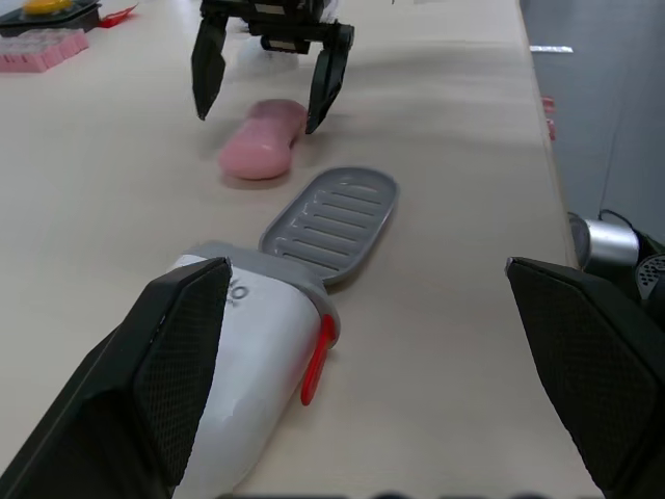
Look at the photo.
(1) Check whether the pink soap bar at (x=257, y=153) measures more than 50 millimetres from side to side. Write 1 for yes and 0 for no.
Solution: 0
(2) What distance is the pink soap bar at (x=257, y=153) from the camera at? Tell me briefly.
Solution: The pink soap bar at (x=257, y=153) sits about 252 millimetres away.
